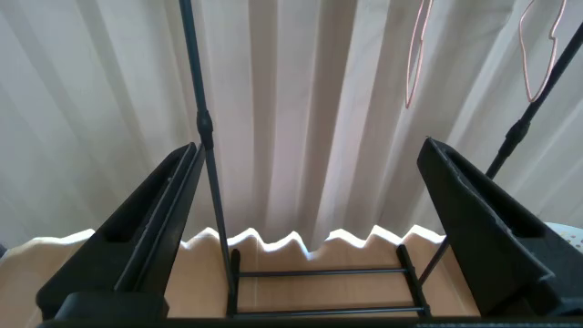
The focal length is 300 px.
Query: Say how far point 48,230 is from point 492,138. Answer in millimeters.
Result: 1793 millimeters
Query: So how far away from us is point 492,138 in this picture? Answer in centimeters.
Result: 104.6 centimeters
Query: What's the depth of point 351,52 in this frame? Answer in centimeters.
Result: 73.6 centimeters
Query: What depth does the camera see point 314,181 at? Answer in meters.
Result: 1.083 meters
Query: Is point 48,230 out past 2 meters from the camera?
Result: no
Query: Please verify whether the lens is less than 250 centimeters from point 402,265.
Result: yes
